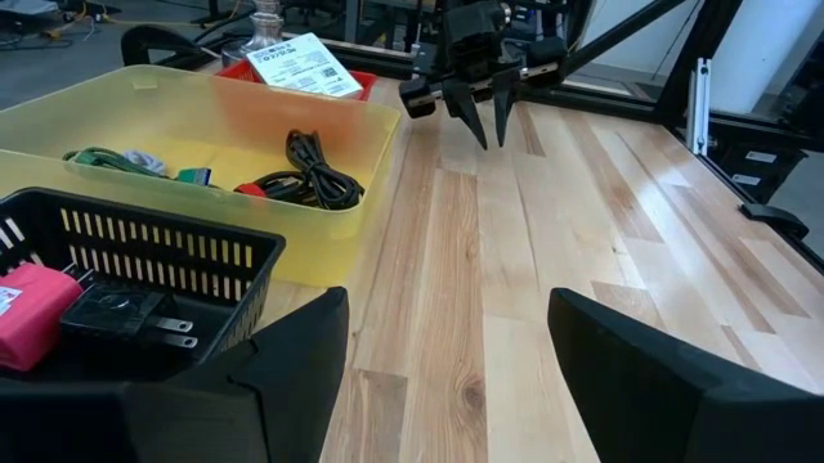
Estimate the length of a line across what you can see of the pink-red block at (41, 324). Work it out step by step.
Real size ≈ 4.7 cm
Edges: (41, 265), (41, 359)
Size in the image = 359 − 265 = 94 px
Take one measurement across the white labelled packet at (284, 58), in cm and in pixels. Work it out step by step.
Real size ≈ 11.1 cm
Edges: (247, 53), (345, 68)
Size in the image = √((345 − 247)² + (68 − 53)²) = 99 px
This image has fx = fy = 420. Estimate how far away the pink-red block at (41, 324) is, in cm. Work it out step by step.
Distance from the camera = focal length × real size ÷ size in the image = 420 × 4.7 ÷ 94 = 21.0 cm
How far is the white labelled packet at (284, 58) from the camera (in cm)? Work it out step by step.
Distance from the camera = focal length × real size ÷ size in the image = 420 × 11.1 ÷ 99 = 47.1 cm
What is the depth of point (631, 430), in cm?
7.3
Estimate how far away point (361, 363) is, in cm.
23.7
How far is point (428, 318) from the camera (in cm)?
27.2
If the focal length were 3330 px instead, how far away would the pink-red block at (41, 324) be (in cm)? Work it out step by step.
Distance from the camera = focal length × real size ÷ size in the image = 3330 × 4.7 ÷ 94 = 166.5 cm
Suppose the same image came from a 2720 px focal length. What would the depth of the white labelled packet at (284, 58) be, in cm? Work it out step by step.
Distance from the camera = focal length × real size ÷ size in the image = 2720 × 11.1 ÷ 99 = 305.0 cm
